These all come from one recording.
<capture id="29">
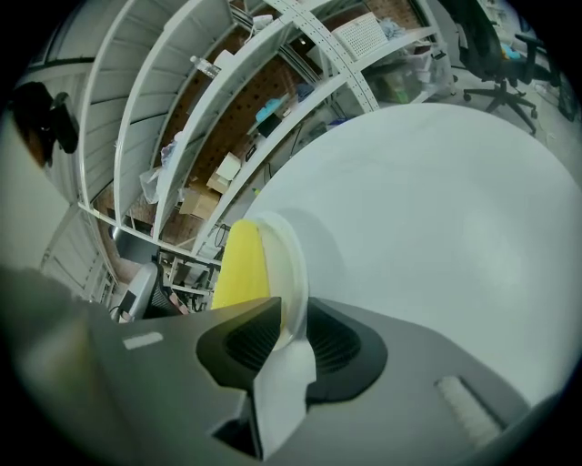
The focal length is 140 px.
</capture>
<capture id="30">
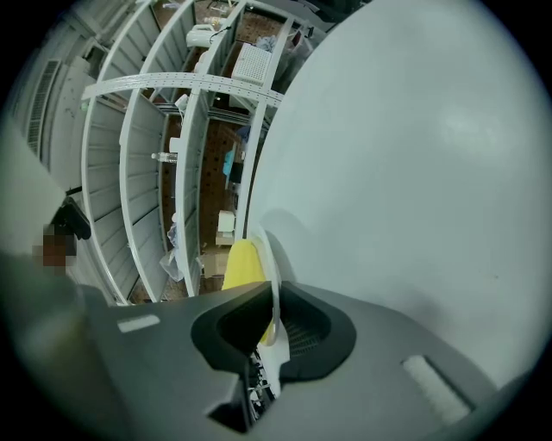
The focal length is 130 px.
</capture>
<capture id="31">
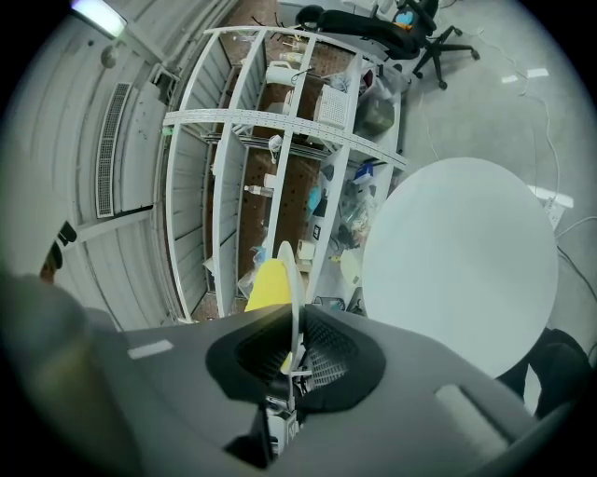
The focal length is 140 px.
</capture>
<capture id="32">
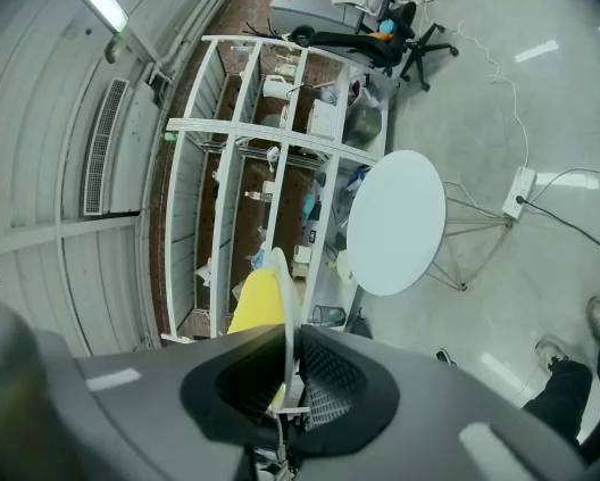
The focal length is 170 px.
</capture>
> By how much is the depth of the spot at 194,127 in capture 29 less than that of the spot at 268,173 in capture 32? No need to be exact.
1.29 m
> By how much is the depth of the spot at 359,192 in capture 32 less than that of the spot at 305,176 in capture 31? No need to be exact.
0.77 m
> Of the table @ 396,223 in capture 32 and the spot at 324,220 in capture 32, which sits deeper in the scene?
the spot at 324,220 in capture 32
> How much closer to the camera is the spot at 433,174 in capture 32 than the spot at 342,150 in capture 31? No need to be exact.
0.53 m
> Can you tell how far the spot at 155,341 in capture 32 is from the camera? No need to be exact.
approx. 1.81 m
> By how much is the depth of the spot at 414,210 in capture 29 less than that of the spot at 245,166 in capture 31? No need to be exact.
1.26 m
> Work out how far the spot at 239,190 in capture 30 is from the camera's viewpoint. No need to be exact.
approx. 0.91 m
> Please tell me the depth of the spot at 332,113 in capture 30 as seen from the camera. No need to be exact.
approx. 0.07 m
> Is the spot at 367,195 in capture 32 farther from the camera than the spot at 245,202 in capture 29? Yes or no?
no
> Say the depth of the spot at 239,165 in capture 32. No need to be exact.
approx. 1.57 m
